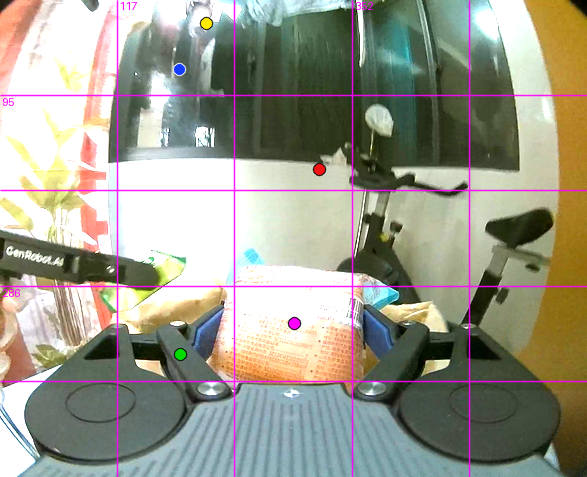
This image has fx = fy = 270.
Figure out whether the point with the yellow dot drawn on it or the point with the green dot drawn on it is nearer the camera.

point with the green dot drawn on it

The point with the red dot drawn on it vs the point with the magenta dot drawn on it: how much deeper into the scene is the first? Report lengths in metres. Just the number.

1.296

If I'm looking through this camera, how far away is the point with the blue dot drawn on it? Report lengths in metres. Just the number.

1.132

